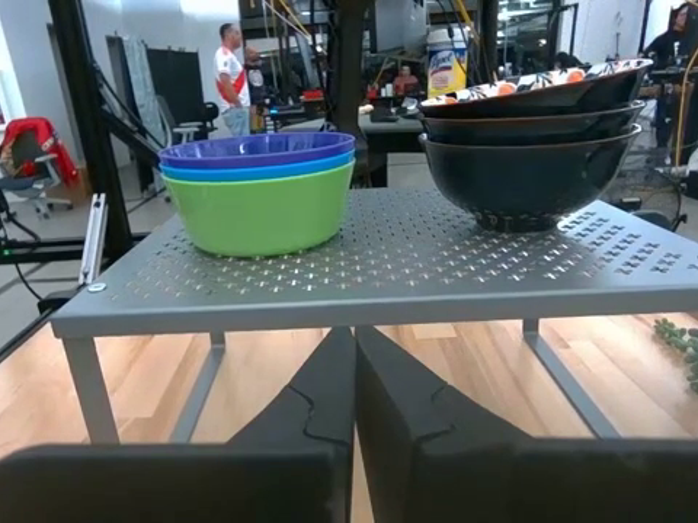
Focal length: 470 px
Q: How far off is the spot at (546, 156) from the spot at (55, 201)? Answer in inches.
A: 191 inches.
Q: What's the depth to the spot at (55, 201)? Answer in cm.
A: 415 centimeters.
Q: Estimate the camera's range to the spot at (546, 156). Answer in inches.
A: 9 inches.
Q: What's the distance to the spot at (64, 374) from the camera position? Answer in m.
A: 0.44 meters.
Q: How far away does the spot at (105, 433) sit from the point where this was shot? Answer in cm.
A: 23 centimeters.
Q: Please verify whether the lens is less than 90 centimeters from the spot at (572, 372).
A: Yes.
